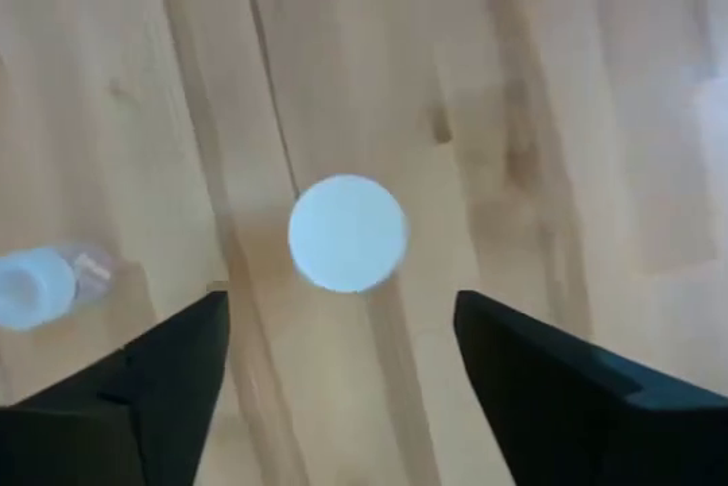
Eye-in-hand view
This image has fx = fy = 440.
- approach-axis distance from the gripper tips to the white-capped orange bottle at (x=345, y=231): 2.5 inches.
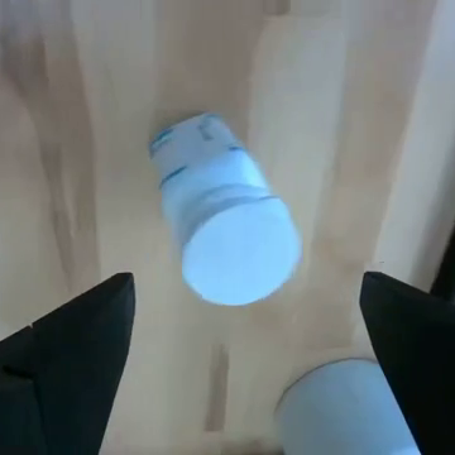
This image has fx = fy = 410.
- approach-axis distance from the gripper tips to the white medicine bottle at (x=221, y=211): 0.7 inches.
